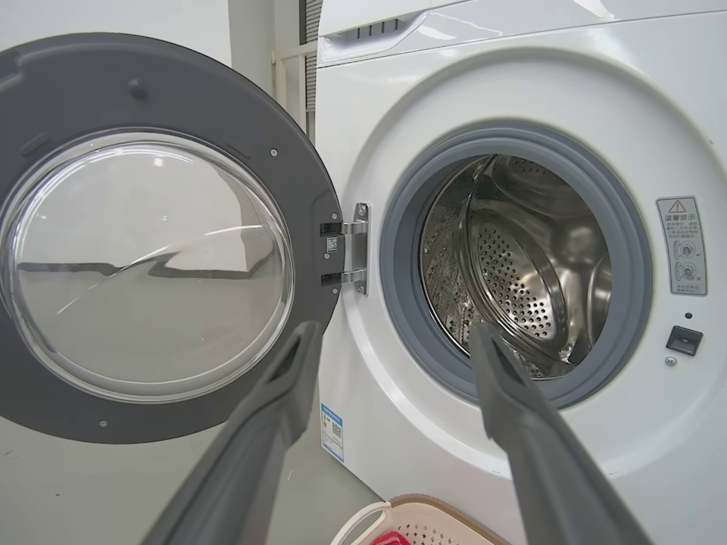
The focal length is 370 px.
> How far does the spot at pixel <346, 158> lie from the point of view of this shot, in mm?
Looks like 550 mm.
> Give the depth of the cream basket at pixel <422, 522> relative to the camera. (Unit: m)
0.514 m.
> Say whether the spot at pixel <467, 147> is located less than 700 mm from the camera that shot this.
Yes.
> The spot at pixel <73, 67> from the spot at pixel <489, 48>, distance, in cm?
About 39.4 cm apart.
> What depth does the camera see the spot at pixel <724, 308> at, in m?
About 0.275 m from the camera.
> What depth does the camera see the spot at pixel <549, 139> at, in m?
It's 0.356 m away.
